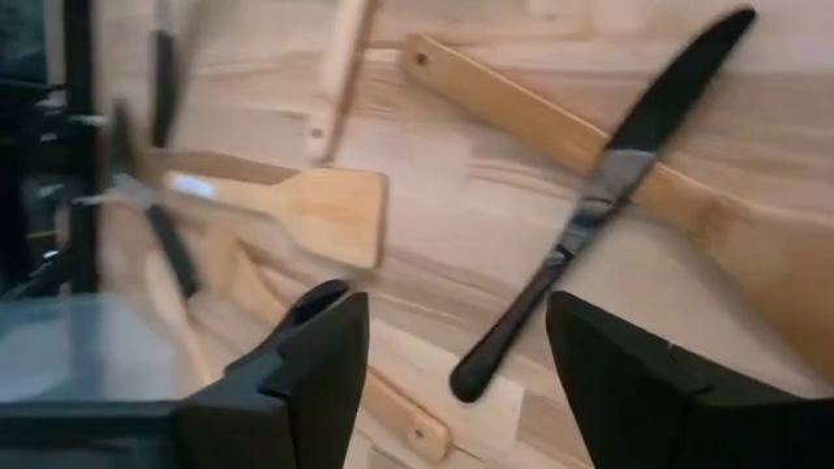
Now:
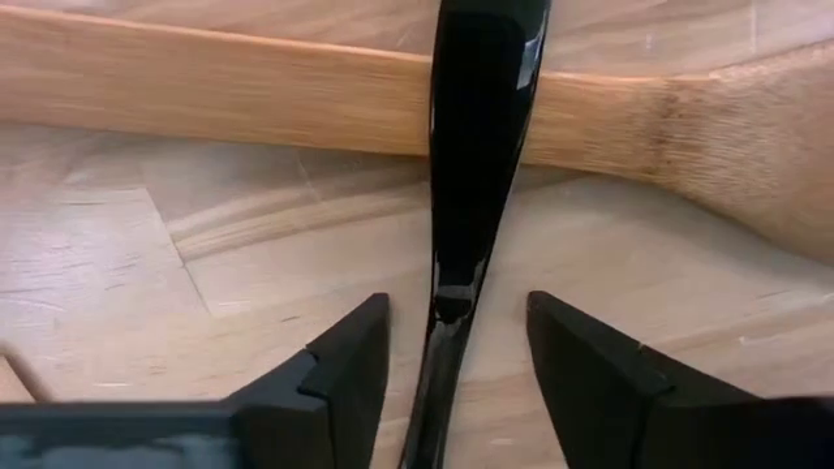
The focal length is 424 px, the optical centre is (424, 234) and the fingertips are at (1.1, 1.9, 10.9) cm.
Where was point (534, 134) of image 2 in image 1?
[641, 190]
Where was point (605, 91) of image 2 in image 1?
[686, 185]
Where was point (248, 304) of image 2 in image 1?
[481, 207]
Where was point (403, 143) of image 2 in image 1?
[580, 168]
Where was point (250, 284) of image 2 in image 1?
[487, 199]
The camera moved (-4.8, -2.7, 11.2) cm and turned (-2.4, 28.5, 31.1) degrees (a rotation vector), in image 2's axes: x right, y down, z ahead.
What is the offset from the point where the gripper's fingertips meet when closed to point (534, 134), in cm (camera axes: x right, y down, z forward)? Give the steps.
Match in image 1: (641, 190)
Lens distortion: small
Without the rotation = (641, 190) rotated by (2.4, -28.5, -31.1) degrees = (371, 134)
Shift in x = 371 - 534 = -163 px
Pixels from centre = 371 - 424 = -53 px
Depth = (focal length · move right - pixels from centre · move ahead) / shift = (424 · (-4.8) - (-53) · 11.2) / (-163) = (-2035.2 - (-593.6)) / (-163) = -1441.6 / (-163) = 8.8 cm
Right of the camera = (x - centre x) · depth / focal length = (534 - 424) · 8.8 / 424 = 2.3 cm
Down from the camera = (y - centre y) · depth / focal length = (134 - 234) · 8.8 / 424 = -2.1 cm
From the fingertips = (right, down, depth) - fingertips = (2.3, -2.1, 8.8) - (1.1, 1.9, 10.9) = (1.2, -4.0, -2.1) cm
Would the fingertips close on that exact spot? no
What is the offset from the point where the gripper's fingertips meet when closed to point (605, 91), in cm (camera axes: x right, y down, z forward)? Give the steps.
Match in image 1: (686, 185)
Lens distortion: small
Without the rotation = (686, 185) rotated by (2.4, -28.5, -31.1) degrees = (401, 114)
Shift in x = 401 - 605 = -204 px
Pixels from centre = 401 - 424 = -23 px
Depth = (focal length · move right - pixels from centre · move ahead) / shift = (424 · (-4.8) - (-23) · 11.2) / (-204) = (-2035.2 - (-257.6)) / (-204) = -1777.6 / (-204) = 8.7 cm
Right of the camera = (x - centre x) · depth / focal length = (605 - 424) · 8.7 / 424 = 3.7 cm
Down from the camera = (y - centre y) · depth / focal length = (91 - 234) · 8.7 / 424 = -2.9 cm
From the fingertips = (right, down, depth) - fingertips = (3.7, -2.9, 8.7) - (1.1, 1.9, 10.9) = (2.6, -4.8, -2.2) cm
Would the fingertips close on that exact spot? no
